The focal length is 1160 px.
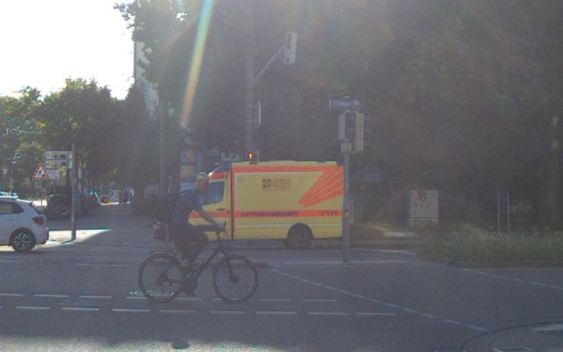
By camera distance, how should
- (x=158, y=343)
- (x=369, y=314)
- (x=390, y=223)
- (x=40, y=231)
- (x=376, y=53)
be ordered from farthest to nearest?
(x=390, y=223), (x=376, y=53), (x=40, y=231), (x=369, y=314), (x=158, y=343)

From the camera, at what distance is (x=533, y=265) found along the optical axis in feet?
81.6

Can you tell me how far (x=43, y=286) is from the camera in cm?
1935

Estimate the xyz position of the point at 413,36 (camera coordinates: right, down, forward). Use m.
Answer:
(4.69, -4.78, 42.71)

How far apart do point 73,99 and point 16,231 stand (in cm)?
4520

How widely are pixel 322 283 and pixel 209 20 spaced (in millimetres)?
29312

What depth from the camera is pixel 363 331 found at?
14346 mm

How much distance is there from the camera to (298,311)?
16372 millimetres

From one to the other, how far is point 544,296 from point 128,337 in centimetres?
857

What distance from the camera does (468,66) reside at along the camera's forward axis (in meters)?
43.7

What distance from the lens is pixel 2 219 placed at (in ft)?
102

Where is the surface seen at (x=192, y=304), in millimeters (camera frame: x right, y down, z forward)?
(-1309, 1802, 17143)

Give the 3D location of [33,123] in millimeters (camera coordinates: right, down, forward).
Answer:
(-16832, -3429, 78092)

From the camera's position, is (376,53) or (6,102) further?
(6,102)

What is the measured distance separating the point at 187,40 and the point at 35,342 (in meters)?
37.0

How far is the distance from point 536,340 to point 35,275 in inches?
428

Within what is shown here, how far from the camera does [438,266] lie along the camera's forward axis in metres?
24.4

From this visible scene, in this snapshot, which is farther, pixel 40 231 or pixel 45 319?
pixel 40 231

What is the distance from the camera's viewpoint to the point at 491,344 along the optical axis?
1326 centimetres

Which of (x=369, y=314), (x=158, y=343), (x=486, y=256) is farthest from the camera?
(x=486, y=256)

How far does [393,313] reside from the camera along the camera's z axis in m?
16.5

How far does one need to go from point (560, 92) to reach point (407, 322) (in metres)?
30.8

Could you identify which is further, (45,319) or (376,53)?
(376,53)
